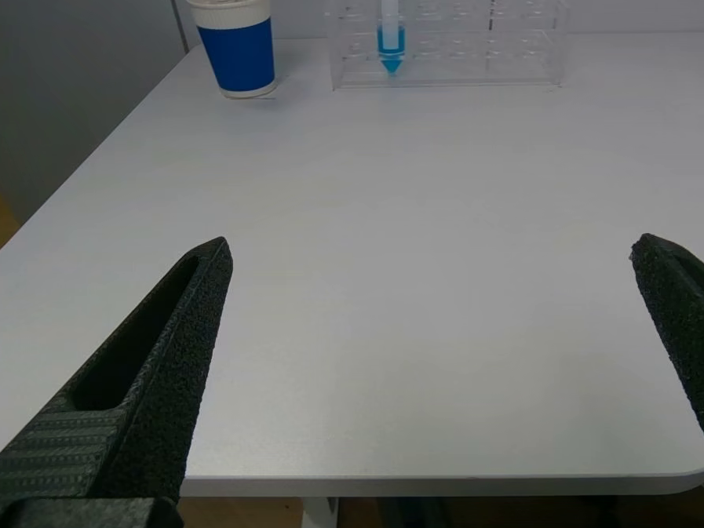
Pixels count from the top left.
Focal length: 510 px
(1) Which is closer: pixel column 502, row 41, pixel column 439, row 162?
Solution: pixel column 439, row 162
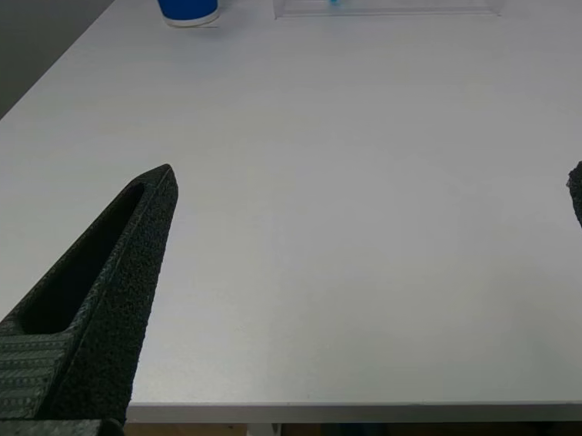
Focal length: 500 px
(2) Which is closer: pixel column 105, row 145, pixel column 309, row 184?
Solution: pixel column 309, row 184
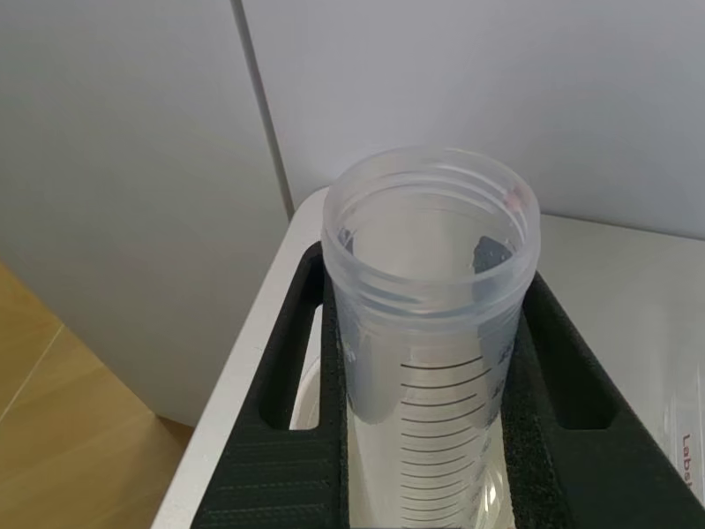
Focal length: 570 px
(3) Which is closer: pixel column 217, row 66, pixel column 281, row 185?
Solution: pixel column 217, row 66
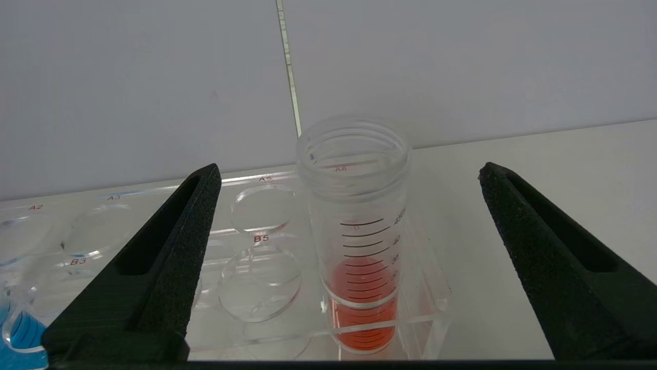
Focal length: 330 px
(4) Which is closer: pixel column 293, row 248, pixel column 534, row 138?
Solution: pixel column 293, row 248
